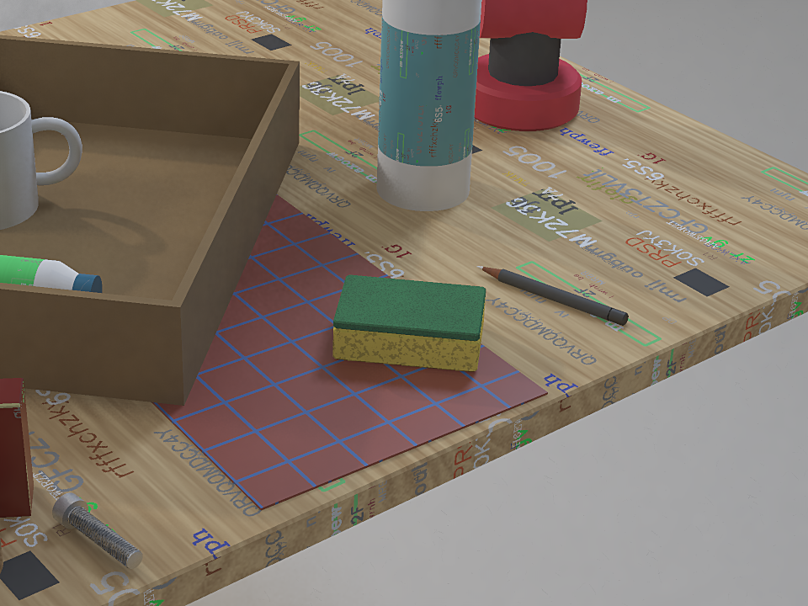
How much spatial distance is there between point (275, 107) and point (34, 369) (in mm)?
327

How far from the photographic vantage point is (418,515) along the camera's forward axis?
2263 mm

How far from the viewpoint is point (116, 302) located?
1.04 metres

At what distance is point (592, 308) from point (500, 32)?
33.9cm

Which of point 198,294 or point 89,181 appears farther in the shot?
point 89,181

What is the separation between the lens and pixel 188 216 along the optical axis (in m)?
1.29

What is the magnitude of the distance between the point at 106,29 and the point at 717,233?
2.163 ft

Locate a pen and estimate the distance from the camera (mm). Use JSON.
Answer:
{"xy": [558, 295], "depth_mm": 1205}

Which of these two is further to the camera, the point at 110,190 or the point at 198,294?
the point at 110,190

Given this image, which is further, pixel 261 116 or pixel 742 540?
pixel 742 540

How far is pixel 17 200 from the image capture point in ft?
4.14

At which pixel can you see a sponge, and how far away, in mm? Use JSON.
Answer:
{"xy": [409, 323], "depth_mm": 1116}

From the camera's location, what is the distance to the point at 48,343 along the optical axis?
1.07 meters

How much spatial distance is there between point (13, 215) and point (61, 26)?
16.37 inches

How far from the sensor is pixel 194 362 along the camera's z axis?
3.601 feet

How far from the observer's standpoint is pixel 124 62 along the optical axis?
139.4 centimetres

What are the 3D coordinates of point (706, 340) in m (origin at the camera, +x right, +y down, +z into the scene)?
(0.217, 0.027, 1.190)

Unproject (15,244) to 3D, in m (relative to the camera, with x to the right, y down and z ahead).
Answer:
(-0.292, -0.044, 1.245)

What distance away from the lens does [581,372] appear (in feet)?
3.72
